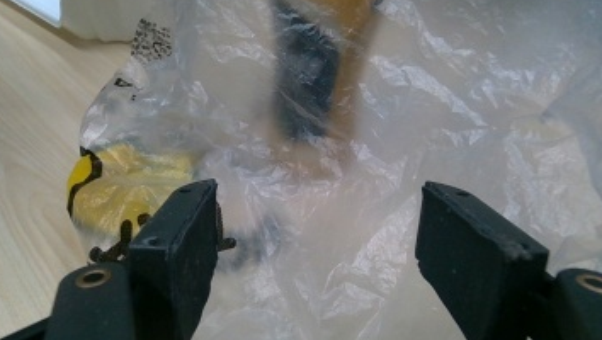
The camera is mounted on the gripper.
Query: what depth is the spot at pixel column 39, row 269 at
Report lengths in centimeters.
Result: 18.6 centimeters.
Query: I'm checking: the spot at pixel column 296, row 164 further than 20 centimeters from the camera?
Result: Yes.
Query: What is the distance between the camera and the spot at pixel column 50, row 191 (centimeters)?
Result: 22.3 centimeters.
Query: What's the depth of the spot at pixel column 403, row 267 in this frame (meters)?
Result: 0.203 meters.
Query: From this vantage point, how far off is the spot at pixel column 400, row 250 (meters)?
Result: 0.211 meters.
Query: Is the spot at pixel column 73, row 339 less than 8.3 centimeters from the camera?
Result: Yes.
